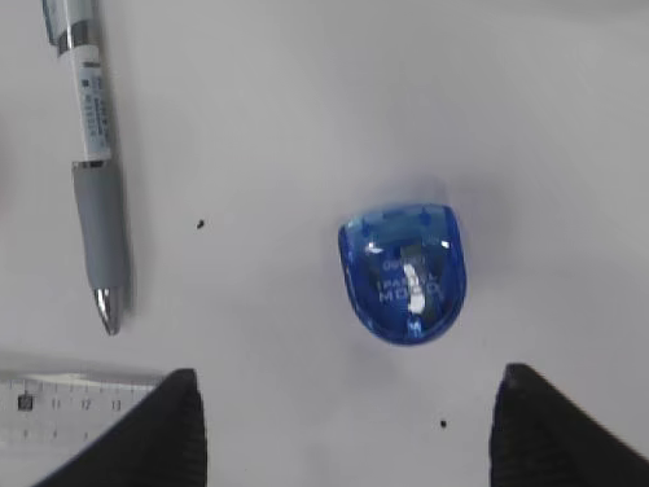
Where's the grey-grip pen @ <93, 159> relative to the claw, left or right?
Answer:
Left.
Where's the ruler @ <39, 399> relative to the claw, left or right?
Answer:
Left.
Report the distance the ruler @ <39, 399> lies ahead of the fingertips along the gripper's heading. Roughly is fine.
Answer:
8 cm.
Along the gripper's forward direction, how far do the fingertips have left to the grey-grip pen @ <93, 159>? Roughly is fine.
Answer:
9 cm.
